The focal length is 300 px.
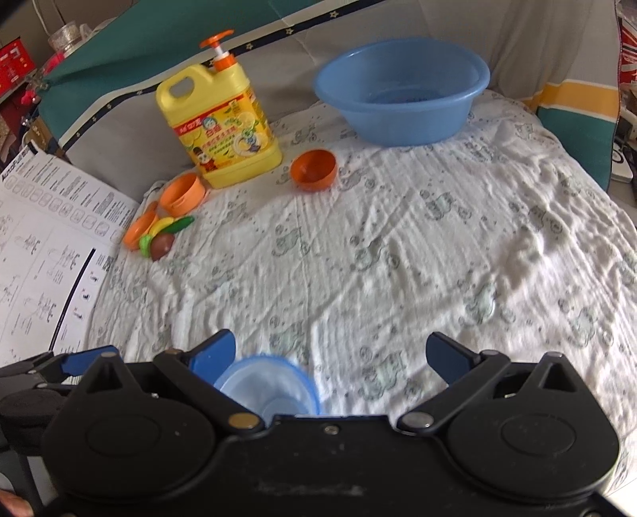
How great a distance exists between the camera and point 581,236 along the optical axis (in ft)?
0.769

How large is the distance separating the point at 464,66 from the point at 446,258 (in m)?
0.346

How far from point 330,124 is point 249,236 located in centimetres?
26.0

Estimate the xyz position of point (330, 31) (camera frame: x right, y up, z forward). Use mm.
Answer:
(0, 431, 427)

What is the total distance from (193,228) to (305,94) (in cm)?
33.3

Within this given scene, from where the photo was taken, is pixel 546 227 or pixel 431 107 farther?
pixel 431 107

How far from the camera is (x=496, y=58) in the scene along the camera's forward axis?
1.316 feet

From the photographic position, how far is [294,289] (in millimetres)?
319

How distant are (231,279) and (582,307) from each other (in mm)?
393

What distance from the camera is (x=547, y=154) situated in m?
0.313

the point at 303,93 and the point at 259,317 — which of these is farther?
the point at 303,93

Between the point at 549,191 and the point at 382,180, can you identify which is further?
the point at 382,180

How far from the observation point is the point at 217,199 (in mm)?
474

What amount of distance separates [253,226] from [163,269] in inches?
6.94

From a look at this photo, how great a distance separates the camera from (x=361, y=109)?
33.3cm

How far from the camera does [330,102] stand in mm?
361

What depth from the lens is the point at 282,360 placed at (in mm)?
219

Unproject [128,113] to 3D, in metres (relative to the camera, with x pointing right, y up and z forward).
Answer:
(-0.468, 0.347, 0.502)

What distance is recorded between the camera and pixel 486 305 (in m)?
0.235

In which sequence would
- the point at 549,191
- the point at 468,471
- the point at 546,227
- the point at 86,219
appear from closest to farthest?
1. the point at 468,471
2. the point at 546,227
3. the point at 549,191
4. the point at 86,219

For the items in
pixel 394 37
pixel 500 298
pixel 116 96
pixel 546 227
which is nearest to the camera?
pixel 500 298

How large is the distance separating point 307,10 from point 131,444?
58.7cm

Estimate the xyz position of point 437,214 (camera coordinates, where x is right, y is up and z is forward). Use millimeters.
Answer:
(120, 55, 316)
